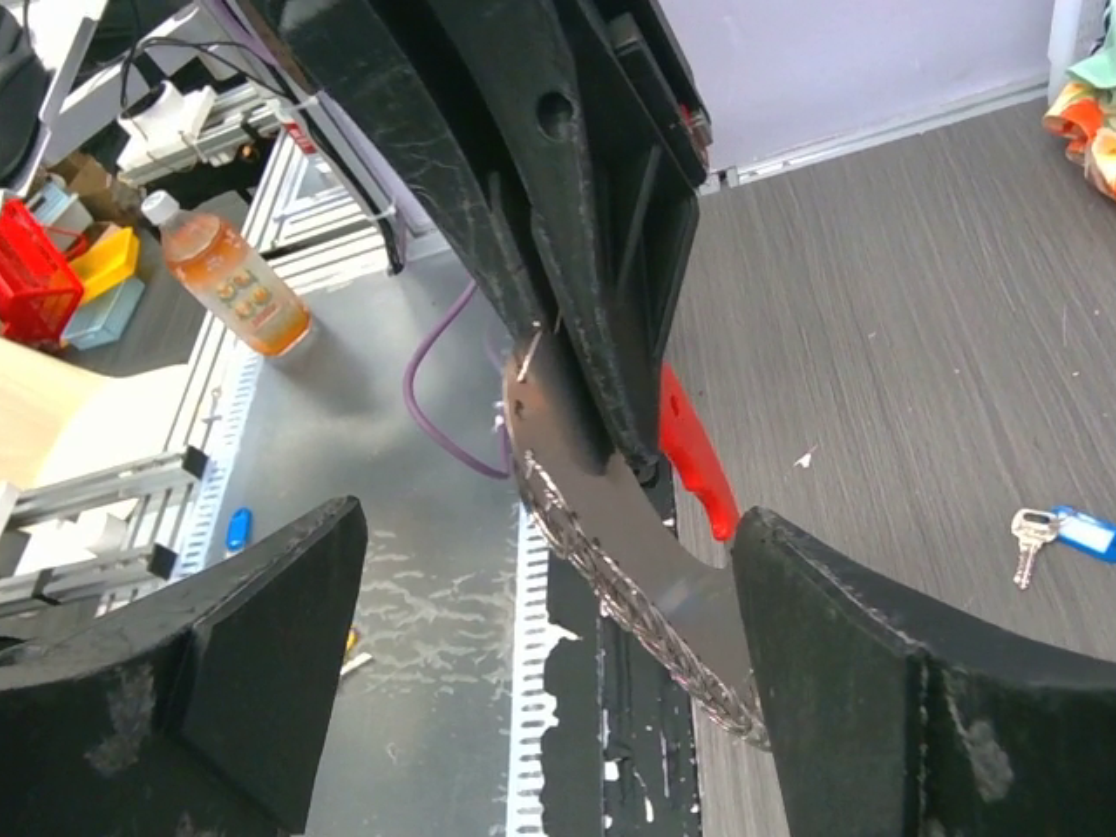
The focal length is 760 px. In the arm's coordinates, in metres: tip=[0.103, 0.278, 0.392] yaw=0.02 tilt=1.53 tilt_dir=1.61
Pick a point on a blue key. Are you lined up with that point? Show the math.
Blue key: at (1085, 532)
Going straight down, the gripper lands at: (562, 542)
Offset right in the image ~ 0.213 m
Offset up in the image ~ 0.146 m
Image right, in the arm's axes = (cos(yaw), sin(yaw)) = (cos(0.02), sin(0.02)) = (1.000, 0.020)
Image up, in the arm's axes = (-sin(yaw), cos(yaw)) = (-0.020, 1.000)
Move = offset right * image right + offset up * image up = 0.213 * (1.000, 0.020) + 0.146 * (-0.020, 1.000) = (0.210, 0.150) m
Target = tip + move = (0.103, 0.278) + (0.210, 0.150) = (0.313, 0.428) m
Length of the move = sqrt(0.210**2 + 0.150**2) = 0.258 m
Lined up (within 0.02 m)? 0.258 >= 0.02, so no
